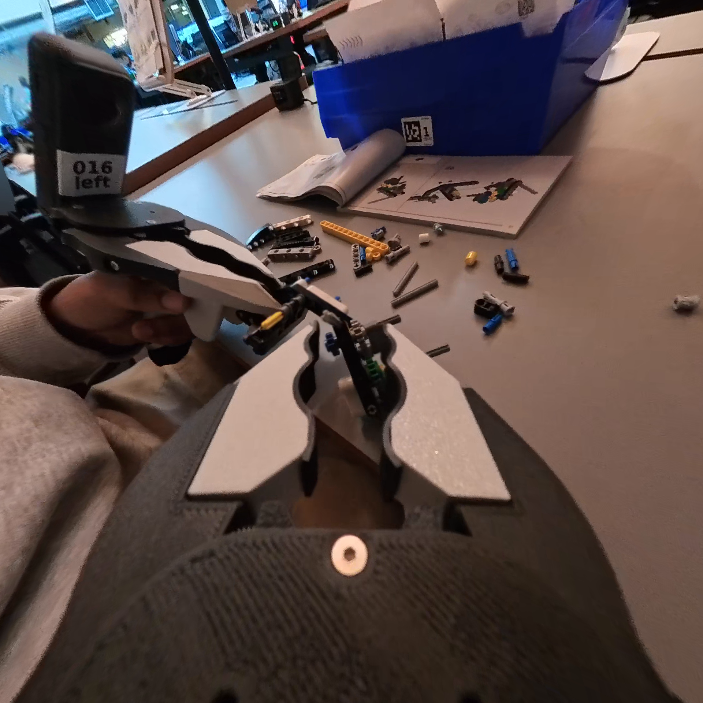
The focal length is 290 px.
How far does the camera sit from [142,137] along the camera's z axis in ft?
3.18

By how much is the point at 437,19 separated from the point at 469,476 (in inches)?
14.62

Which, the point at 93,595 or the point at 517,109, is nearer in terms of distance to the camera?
the point at 93,595

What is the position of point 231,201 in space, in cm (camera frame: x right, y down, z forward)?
(-18.7, -23.5, 46.0)

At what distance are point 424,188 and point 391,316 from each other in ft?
0.59

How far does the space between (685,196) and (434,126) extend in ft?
0.78

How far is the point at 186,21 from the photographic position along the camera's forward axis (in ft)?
12.45

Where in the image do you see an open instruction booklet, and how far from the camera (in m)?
(456, 194), 0.290 m

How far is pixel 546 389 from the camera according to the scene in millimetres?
157

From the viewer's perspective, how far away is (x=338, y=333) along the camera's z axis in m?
0.16

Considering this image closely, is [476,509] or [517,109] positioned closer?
[476,509]

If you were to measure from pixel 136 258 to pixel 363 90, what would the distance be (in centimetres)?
33.8

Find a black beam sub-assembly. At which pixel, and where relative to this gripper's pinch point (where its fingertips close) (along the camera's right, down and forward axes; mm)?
[361,365], offset (5, 21, -6)

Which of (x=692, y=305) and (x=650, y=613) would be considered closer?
(x=650, y=613)

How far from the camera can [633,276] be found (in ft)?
0.60

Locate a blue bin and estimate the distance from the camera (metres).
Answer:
(475, 95), 0.283 metres

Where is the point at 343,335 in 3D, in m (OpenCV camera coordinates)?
(-0.004, -0.009, 0.154)

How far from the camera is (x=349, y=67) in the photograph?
333 mm

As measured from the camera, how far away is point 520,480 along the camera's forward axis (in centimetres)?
6.6

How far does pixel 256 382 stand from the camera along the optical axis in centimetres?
9.4
